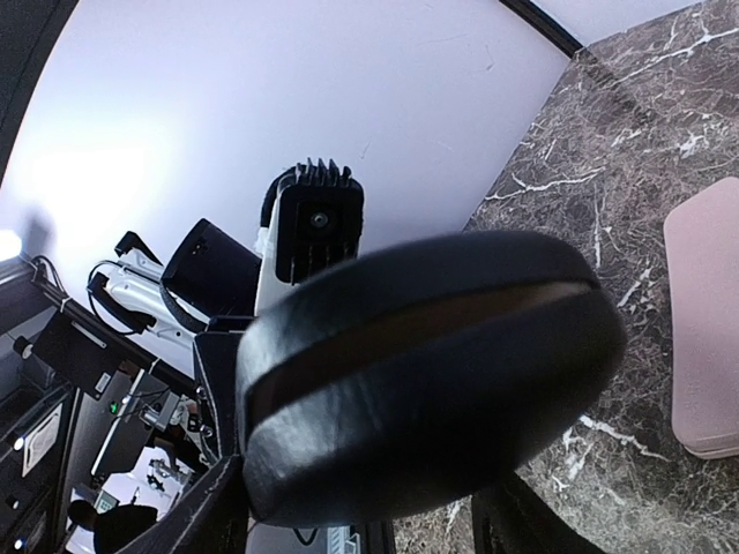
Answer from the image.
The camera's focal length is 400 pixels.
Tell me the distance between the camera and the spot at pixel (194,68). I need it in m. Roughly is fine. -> I'd say 0.61 m.
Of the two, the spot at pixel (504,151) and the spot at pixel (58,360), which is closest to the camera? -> The spot at pixel (504,151) is the nearer one.
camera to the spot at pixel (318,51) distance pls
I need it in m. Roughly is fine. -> It's about 0.62 m away.
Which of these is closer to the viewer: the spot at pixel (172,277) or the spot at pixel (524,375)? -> The spot at pixel (524,375), it seems.
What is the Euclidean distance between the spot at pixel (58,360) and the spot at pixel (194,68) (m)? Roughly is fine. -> Roughly 0.76 m.
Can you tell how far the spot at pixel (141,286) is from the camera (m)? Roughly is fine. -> 0.39 m.
